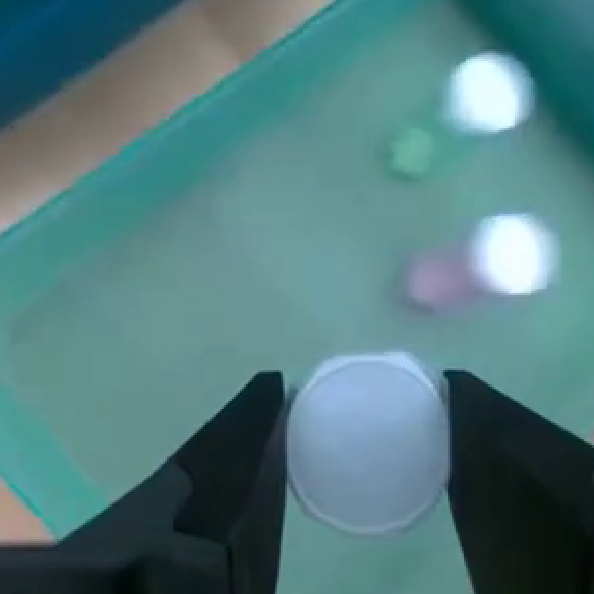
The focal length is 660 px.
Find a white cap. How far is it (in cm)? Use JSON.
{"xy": [363, 446], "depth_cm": 9.1}
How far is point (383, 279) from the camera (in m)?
0.253
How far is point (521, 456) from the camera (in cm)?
7.7
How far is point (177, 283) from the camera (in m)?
0.232
